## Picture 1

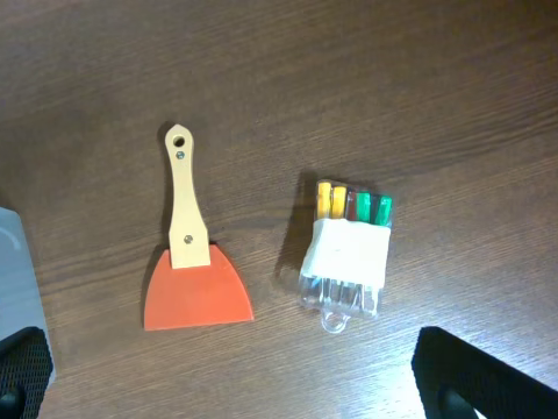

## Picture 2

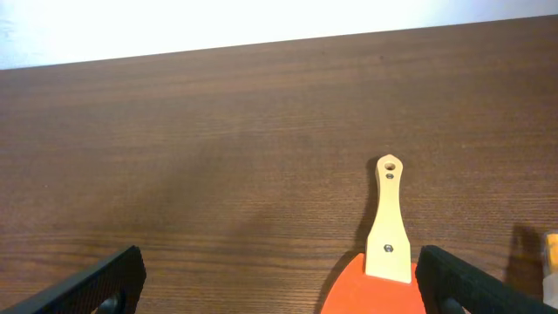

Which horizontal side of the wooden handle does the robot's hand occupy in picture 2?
Left.
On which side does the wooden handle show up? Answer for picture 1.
Left.
